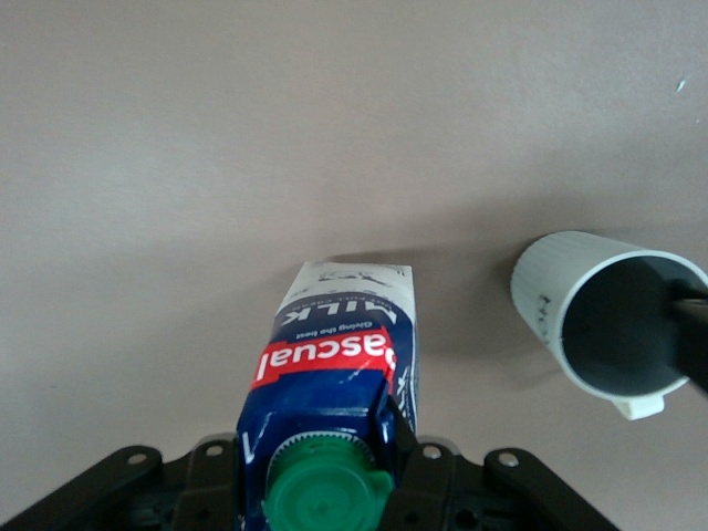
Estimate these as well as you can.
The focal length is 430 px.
(1) Along the viewing direction, how far away is the spot at 141,408 (centimetres)? Answer in JSON.
Solution: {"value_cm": 36.3}
(2) Range to the milk (centimetres)? Answer in JSON.
Solution: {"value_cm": 13.8}
